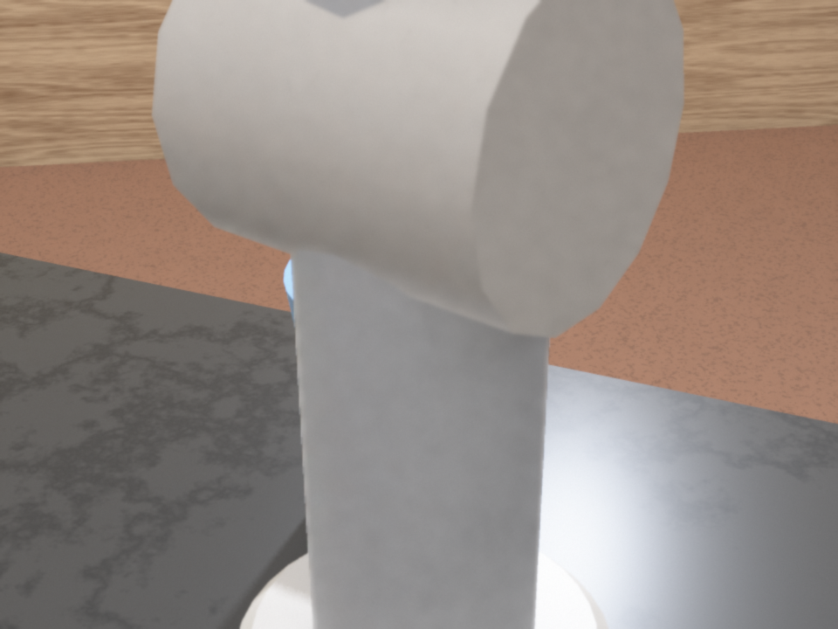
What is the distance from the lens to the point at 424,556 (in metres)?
0.248

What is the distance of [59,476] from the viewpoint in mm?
406

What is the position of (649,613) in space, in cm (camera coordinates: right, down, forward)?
(6.5, 8.4, 34.5)

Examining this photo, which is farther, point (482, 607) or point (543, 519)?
point (543, 519)

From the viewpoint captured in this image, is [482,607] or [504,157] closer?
[504,157]

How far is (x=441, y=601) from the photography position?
25.4 cm

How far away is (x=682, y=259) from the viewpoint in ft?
8.613

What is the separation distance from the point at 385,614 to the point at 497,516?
33 mm

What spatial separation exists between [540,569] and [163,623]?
0.110 metres

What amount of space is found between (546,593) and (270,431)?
157 millimetres

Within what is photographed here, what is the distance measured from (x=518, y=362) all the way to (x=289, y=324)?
0.275 meters

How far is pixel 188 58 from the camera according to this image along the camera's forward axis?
22.0 centimetres

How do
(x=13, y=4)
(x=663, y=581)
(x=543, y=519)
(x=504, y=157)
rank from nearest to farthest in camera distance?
(x=504, y=157) → (x=663, y=581) → (x=543, y=519) → (x=13, y=4)

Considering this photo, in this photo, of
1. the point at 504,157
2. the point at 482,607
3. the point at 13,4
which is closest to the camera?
the point at 504,157

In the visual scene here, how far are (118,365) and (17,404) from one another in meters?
0.042

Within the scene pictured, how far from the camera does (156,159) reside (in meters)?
3.190

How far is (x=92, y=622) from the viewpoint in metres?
0.344

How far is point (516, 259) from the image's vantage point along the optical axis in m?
0.202

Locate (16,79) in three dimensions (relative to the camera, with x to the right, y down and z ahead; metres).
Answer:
(-1.003, -0.586, 3.049)

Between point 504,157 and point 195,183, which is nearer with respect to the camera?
point 504,157

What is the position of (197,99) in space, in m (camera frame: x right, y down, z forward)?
(-0.040, -0.039, 0.220)

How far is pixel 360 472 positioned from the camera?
0.795 feet
